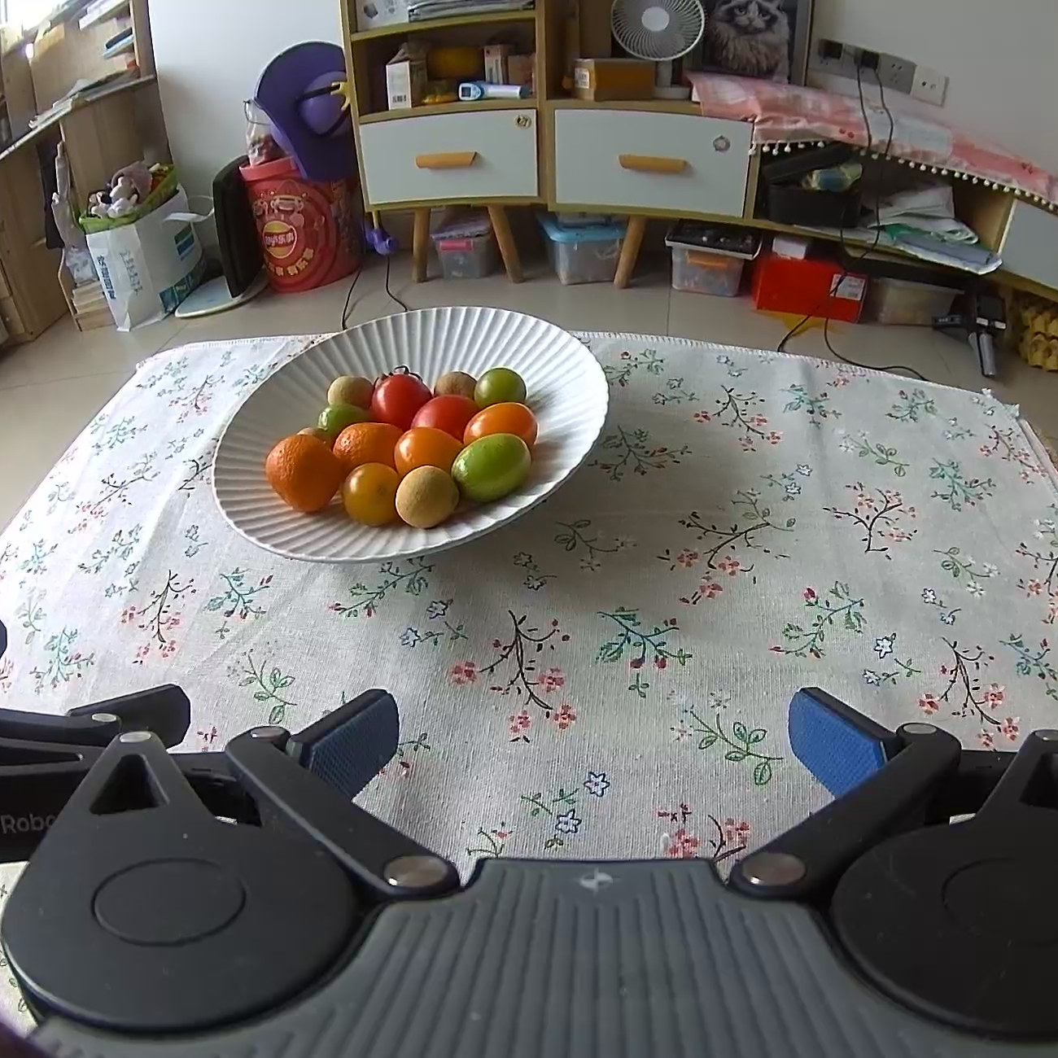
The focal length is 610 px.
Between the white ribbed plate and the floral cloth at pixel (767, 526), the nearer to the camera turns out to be the floral cloth.
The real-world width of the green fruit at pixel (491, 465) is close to 3 cm.
